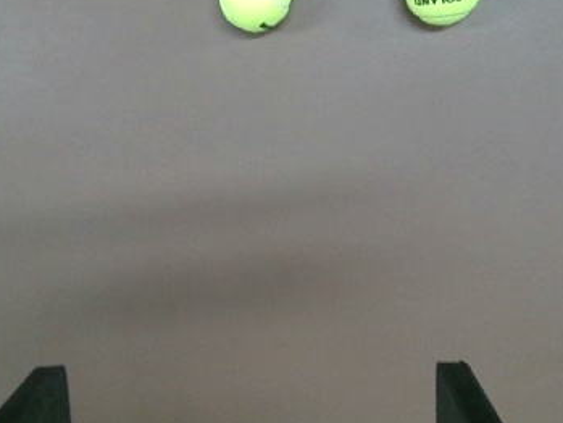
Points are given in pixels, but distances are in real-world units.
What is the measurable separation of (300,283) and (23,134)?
33.5cm

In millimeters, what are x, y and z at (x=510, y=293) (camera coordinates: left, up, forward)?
(-233, -82, 640)

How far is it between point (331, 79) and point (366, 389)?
1.084ft

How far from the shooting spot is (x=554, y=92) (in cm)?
58.8

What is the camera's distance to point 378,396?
0.685m

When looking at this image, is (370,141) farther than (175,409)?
No

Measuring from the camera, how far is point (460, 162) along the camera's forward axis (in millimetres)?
615

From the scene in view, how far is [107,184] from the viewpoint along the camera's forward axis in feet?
2.191

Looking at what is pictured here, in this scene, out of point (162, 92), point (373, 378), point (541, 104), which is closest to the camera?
point (541, 104)

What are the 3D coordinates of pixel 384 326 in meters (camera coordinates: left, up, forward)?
(-0.108, -0.119, 0.666)

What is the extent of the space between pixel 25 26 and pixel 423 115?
42.1 cm

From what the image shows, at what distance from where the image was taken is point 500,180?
24.19 inches

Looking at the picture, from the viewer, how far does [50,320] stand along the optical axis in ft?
2.343

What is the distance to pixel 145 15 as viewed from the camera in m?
0.621

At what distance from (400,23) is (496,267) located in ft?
0.863

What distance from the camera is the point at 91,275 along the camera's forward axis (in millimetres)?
695

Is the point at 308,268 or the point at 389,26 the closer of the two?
the point at 389,26

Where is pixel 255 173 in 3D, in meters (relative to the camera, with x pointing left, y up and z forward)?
(0.026, 0.040, 0.645)

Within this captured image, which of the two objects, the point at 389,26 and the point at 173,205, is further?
the point at 173,205

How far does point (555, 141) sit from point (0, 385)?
66.2 cm

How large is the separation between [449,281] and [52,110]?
451 millimetres

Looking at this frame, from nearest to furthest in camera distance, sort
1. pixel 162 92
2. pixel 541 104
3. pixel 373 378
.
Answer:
pixel 541 104
pixel 162 92
pixel 373 378

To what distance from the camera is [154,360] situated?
0.710 m
